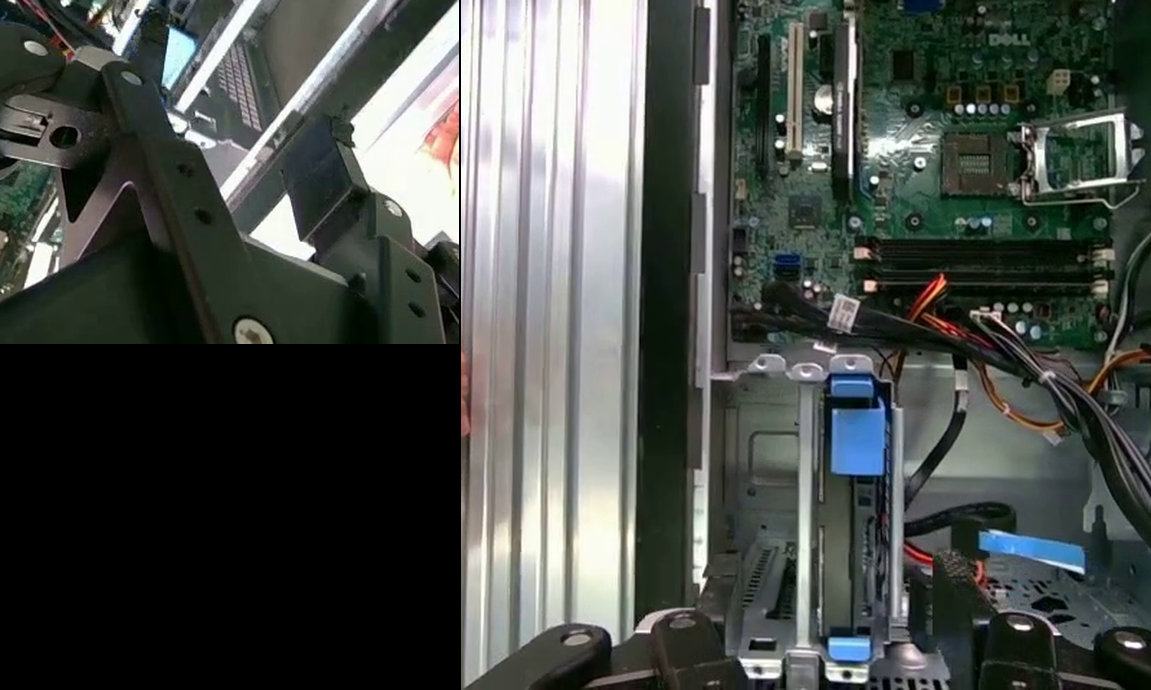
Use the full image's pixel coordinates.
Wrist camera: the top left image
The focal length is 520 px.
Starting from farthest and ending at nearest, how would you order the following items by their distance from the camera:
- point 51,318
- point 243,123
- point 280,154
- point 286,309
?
point 243,123, point 280,154, point 286,309, point 51,318

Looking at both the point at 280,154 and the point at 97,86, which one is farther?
the point at 280,154

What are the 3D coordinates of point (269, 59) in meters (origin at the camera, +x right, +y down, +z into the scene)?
(0.026, -0.074, 0.336)

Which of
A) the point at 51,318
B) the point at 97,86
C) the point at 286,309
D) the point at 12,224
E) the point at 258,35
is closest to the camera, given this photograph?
the point at 51,318

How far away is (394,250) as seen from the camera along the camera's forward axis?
0.100 metres

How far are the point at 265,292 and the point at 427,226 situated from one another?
0.500m

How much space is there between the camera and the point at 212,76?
0.297 m

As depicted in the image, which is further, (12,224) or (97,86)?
(12,224)

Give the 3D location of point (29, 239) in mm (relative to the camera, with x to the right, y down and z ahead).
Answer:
(-153, 52, 389)

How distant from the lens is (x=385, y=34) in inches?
8.04

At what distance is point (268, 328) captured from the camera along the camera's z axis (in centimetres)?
6.8

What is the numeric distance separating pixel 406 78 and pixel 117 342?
40.2cm

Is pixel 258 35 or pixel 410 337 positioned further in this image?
pixel 258 35

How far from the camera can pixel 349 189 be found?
122 mm

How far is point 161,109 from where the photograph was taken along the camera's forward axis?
0.336 ft

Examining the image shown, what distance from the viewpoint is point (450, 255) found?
0.116 m

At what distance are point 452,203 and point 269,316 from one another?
1.428ft

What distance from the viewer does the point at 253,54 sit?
357 mm

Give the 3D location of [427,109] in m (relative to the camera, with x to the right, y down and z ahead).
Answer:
(0.168, -0.054, 0.442)

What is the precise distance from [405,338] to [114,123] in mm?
61

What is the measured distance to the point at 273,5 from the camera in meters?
0.364

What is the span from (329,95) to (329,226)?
0.109 m

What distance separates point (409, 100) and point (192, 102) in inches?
10.25
